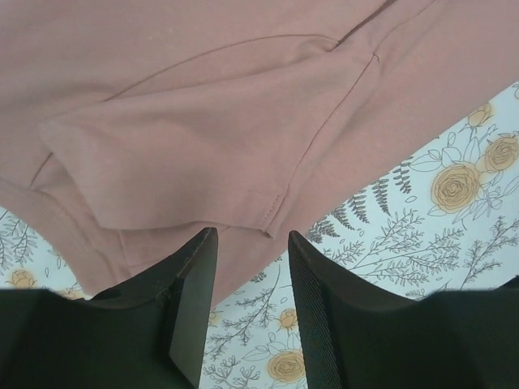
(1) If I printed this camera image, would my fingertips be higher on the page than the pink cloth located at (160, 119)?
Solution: No.
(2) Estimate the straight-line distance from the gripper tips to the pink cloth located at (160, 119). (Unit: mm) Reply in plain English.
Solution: I estimate 100 mm.
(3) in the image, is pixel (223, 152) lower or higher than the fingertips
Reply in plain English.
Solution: In the image, pixel (223, 152) appears higher than the fingertips.
